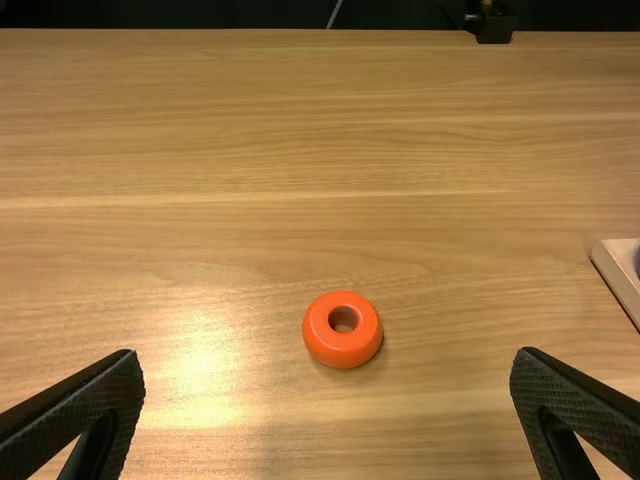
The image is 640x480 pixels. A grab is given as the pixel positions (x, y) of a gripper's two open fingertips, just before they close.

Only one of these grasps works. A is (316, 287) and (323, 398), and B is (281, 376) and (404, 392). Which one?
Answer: A

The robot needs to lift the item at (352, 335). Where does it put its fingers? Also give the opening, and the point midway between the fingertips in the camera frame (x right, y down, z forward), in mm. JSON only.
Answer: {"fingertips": [[285, 328], [398, 344]], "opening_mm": 63, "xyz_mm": [10, 55, 217]}

